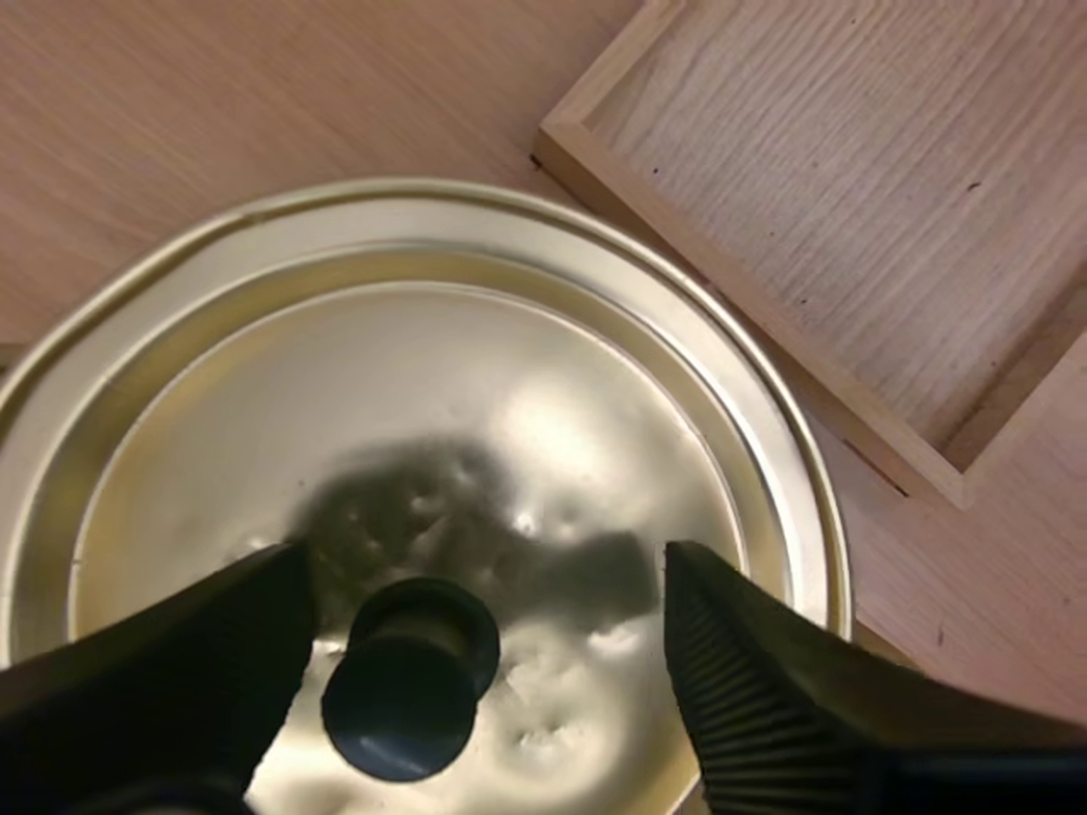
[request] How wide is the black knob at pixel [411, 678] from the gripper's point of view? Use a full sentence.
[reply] The breadth of the black knob at pixel [411, 678] is about 2.1 centimetres.
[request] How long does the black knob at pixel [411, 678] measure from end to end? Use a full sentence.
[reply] The longest visible dimension of the black knob at pixel [411, 678] is 3.4 centimetres.
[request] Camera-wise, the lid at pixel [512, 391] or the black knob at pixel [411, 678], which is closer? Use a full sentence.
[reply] Of the lid at pixel [512, 391] and the black knob at pixel [411, 678], nearest the camera position is the black knob.
